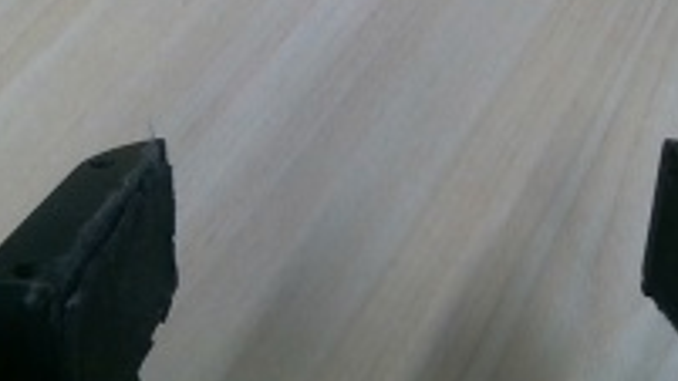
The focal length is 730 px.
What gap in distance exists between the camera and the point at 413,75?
0.145 metres

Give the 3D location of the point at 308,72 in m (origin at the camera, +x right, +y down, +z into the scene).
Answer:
(-0.006, -0.024, 0.146)

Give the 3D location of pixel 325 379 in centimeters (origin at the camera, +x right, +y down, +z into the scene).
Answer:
(-0.2, 3.2, 12.7)

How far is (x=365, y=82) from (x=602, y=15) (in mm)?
51

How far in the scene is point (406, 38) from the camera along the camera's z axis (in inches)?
5.83

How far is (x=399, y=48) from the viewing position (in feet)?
0.483

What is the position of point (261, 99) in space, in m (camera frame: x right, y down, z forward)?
(-0.015, -0.018, 0.144)

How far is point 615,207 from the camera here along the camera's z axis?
0.444ft

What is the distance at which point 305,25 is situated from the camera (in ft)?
0.491

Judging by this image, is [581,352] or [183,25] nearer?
[581,352]

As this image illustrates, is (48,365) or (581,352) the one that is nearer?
(48,365)

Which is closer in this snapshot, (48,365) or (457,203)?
(48,365)

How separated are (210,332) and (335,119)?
46mm

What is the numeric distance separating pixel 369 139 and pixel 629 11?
6.1 centimetres

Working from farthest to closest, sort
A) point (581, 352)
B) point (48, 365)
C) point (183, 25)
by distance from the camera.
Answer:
point (183, 25)
point (581, 352)
point (48, 365)

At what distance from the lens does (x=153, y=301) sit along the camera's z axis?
9.1cm

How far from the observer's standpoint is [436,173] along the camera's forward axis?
13.8cm

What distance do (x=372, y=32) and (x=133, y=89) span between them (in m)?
0.050

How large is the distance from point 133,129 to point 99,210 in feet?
0.222

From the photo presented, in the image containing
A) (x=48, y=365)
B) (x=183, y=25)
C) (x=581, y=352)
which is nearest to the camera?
(x=48, y=365)

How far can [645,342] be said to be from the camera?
12.7 cm

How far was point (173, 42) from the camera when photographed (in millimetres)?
149
